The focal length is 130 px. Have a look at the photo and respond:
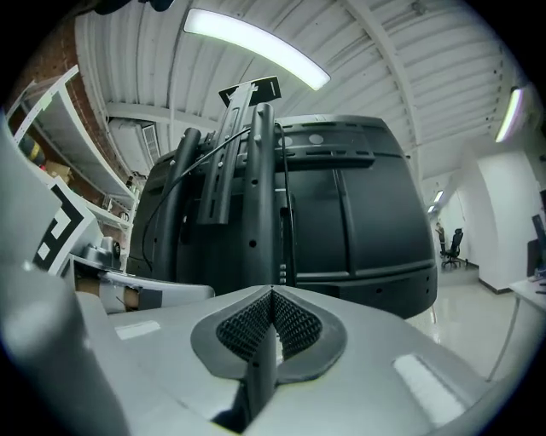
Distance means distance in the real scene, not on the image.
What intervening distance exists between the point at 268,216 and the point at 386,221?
288 mm

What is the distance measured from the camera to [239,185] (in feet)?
0.885

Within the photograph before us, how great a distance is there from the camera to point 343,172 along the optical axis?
0.303 meters

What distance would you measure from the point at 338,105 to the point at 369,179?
5.950 ft

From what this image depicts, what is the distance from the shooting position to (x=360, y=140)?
22.6cm

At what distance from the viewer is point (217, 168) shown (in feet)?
0.882

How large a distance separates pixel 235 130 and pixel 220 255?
31.6 cm

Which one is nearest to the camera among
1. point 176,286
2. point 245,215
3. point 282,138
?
point 176,286

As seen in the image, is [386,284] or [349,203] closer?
[386,284]

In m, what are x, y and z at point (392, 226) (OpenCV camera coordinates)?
(0.281, 0.020, 0.240)

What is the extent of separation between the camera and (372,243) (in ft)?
0.796

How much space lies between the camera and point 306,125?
259 mm

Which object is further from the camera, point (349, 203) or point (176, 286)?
point (349, 203)

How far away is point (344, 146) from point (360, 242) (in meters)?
0.207

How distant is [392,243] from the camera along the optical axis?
0.231 metres

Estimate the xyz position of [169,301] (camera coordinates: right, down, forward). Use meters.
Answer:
(-0.092, 0.073, 0.083)

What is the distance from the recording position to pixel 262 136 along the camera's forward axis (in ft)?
0.686

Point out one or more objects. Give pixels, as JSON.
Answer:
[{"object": "cable", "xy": [288, 199]}]
